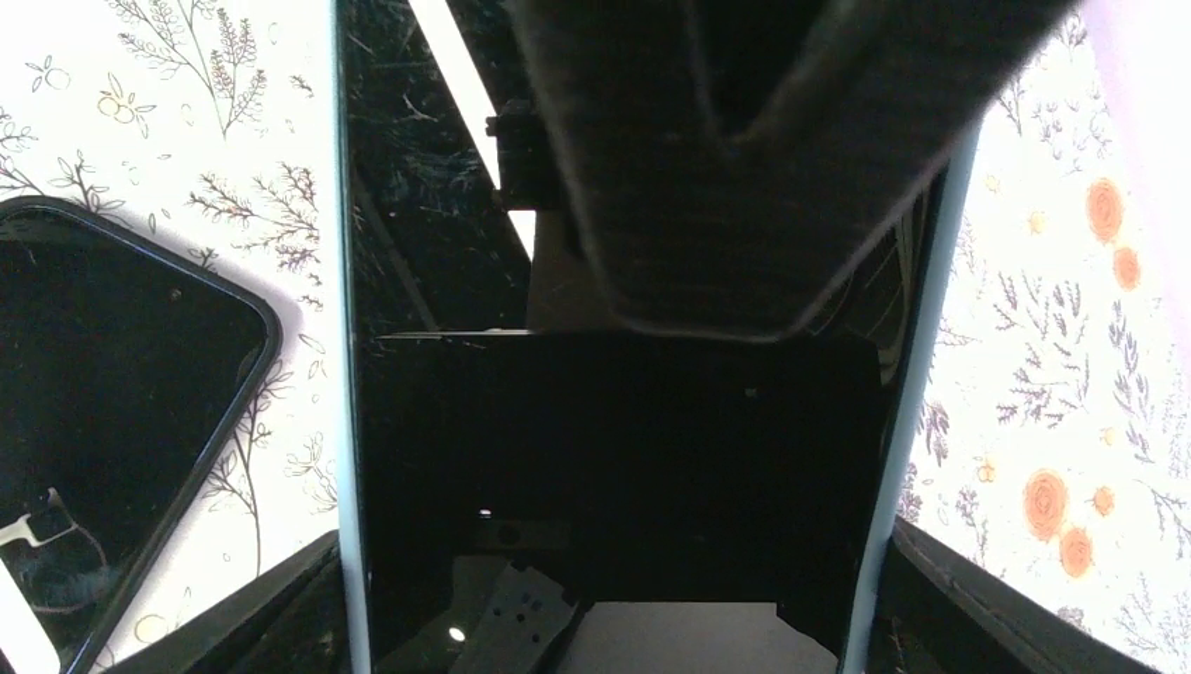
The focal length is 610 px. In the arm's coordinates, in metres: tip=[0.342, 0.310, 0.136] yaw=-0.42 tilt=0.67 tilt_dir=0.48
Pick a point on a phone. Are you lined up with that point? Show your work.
Phone: pixel (618, 450)
Where the gripper would land if it went straight down: (610, 556)
Gap right in the picture ~ -0.007 m
Gap up in the picture ~ 0.018 m
Picture right, in the arm's axes = (cos(yaw), sin(yaw)) = (cos(-0.42), sin(-0.42)) = (0.913, -0.408)
Picture up, in the arm's axes = (-sin(yaw), cos(yaw)) = (0.408, 0.913)
Move = gap right * picture right + gap up * picture up = -0.007 * (0.913, -0.408) + 0.018 * (0.408, 0.913) = (0.001, 0.019) m
Target = tip + move = (0.342, 0.310) + (0.001, 0.019) = (0.343, 0.329) m
Length of the move = sqrt(0.001**2 + 0.019**2) = 0.019 m
Lined up (within 0.02 m)? 0.019 < 0.02, so yes
